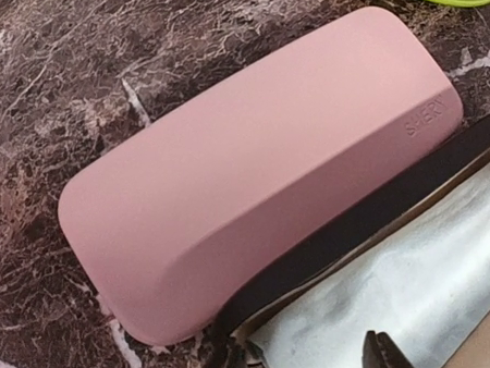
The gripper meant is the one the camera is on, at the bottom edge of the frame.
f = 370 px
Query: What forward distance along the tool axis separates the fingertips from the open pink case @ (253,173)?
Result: Ignoring sideways offset, the open pink case @ (253,173) is ahead of the fingertips along the approach axis by 2.0 in.
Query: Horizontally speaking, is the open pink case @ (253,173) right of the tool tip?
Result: No
